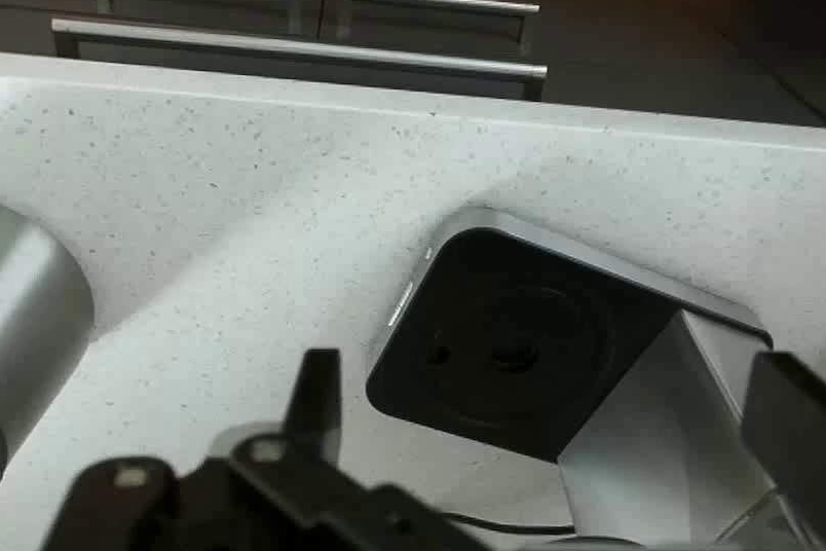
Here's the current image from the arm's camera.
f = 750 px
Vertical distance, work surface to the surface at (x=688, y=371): 7.7 centimeters
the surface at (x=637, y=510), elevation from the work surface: 12.3 centimeters
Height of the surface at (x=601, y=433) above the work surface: 4.8 centimeters
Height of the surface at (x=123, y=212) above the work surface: 0.0 centimeters
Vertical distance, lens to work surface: 43.3 centimeters
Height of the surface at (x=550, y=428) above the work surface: 3.2 centimeters
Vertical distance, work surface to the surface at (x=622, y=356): 3.0 centimeters
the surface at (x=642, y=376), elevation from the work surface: 4.5 centimeters
